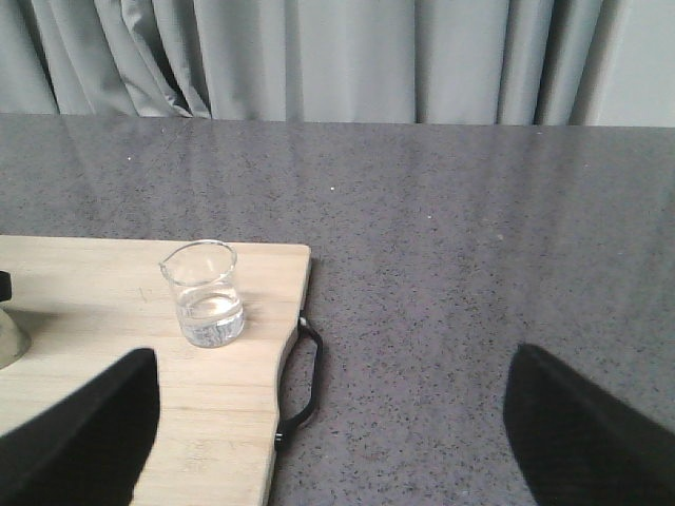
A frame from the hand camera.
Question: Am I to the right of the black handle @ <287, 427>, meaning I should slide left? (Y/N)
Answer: Y

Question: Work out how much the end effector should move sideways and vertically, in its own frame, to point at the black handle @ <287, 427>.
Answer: You'd move 1.2 inches to the left and 5.6 inches down.

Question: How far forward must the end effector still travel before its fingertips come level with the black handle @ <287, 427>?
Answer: About 6.0 inches along the axis.

